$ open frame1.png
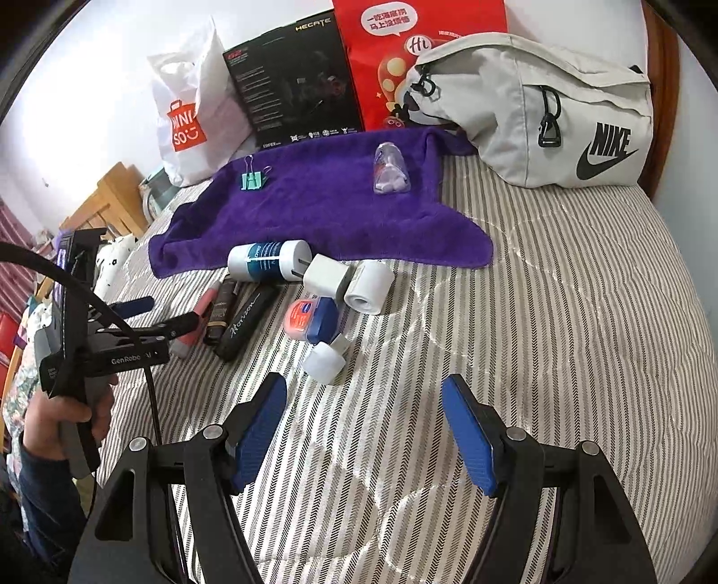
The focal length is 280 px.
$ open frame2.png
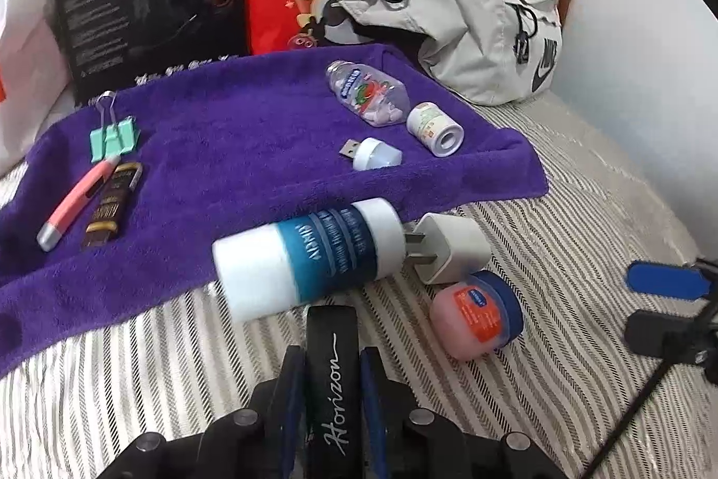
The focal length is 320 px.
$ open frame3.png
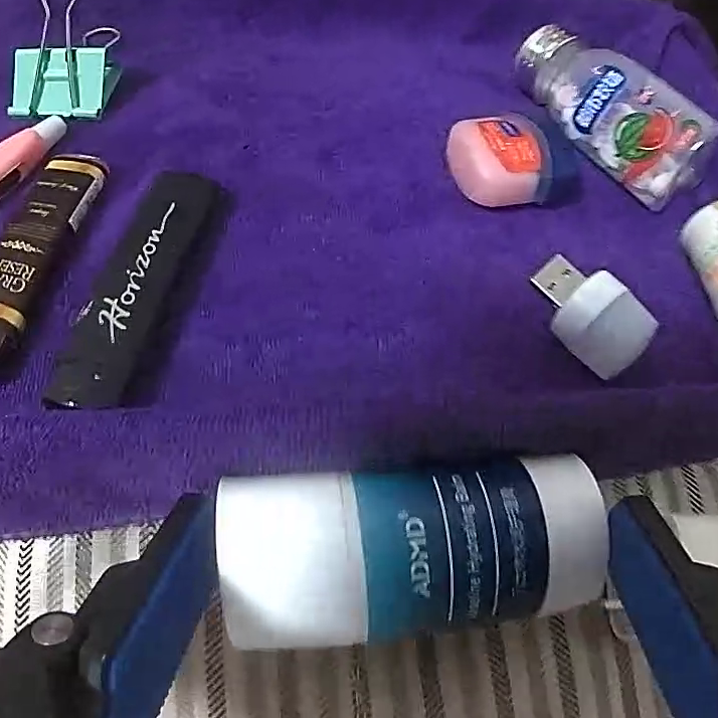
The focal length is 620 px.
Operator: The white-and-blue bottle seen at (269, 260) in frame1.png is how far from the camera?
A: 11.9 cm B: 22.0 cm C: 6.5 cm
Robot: B: 22.0 cm
